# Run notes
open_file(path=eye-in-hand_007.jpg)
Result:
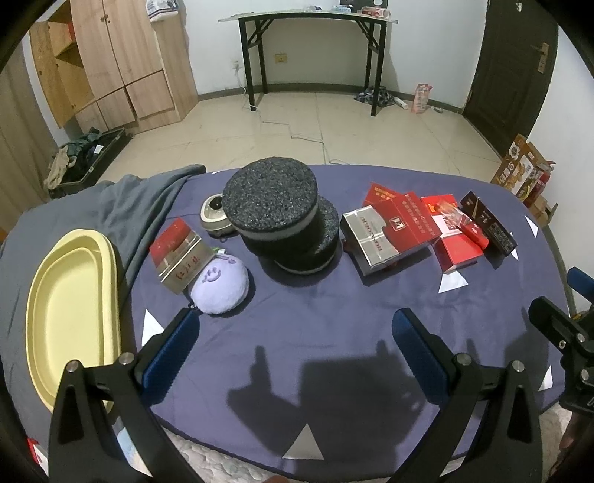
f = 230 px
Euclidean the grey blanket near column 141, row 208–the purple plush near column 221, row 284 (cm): 19.1
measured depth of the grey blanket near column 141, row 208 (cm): 26.9
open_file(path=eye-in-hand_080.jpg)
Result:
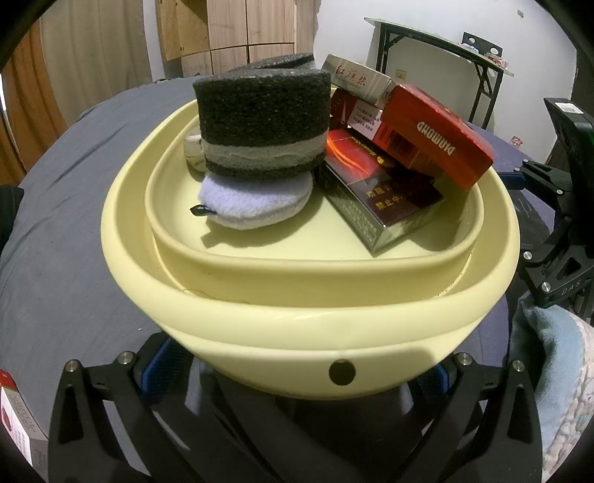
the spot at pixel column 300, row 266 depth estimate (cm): 7.6
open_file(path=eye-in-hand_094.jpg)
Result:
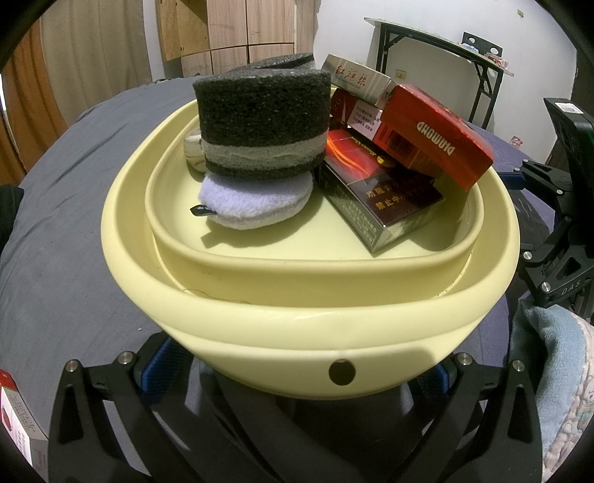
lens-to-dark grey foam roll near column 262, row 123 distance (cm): 7.6
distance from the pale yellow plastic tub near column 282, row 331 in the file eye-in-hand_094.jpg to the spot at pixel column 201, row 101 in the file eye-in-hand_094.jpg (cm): 8.8
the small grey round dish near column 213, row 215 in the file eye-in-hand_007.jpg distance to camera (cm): 23.4
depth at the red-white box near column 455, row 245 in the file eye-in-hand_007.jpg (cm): 20.0
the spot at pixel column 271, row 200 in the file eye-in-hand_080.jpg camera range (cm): 10.4
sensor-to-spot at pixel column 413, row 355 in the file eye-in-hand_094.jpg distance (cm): 5.3
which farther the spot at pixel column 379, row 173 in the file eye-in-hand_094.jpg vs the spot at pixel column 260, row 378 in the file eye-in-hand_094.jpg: spot at pixel column 379, row 173 in the file eye-in-hand_094.jpg
